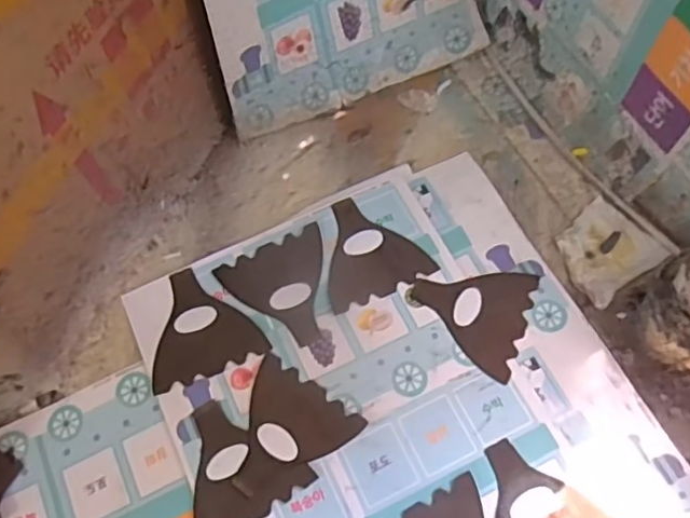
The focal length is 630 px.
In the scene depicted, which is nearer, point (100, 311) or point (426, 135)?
point (100, 311)

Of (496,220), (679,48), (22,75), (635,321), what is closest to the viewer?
(22,75)

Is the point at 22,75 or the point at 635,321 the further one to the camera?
the point at 635,321

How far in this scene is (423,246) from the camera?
0.76 metres

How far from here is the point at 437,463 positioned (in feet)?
2.18

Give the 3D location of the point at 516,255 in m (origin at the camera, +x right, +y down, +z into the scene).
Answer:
(0.209, -0.005, 0.763)

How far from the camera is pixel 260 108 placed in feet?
2.68

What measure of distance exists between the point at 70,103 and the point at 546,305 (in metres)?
0.55

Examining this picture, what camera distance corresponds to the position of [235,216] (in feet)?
2.63

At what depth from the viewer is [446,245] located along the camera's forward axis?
76.3cm

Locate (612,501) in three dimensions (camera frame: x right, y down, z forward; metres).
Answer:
(0.272, 0.246, 0.639)

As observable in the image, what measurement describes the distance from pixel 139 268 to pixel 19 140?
9.80 inches

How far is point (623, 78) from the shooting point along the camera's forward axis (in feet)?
2.36

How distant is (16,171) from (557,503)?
2.007ft

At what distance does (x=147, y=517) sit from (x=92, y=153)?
383mm

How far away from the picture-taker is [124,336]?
727mm

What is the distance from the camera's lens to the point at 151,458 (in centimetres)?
67.5

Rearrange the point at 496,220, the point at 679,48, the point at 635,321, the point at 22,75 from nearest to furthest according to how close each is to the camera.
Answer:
the point at 22,75 → the point at 679,48 → the point at 635,321 → the point at 496,220

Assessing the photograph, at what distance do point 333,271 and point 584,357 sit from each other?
0.30 metres

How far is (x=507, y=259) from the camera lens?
760 millimetres

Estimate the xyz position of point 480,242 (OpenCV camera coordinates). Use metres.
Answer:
(0.165, -0.020, 0.766)

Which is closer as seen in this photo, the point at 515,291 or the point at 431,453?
the point at 431,453

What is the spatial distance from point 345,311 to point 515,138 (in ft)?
1.08
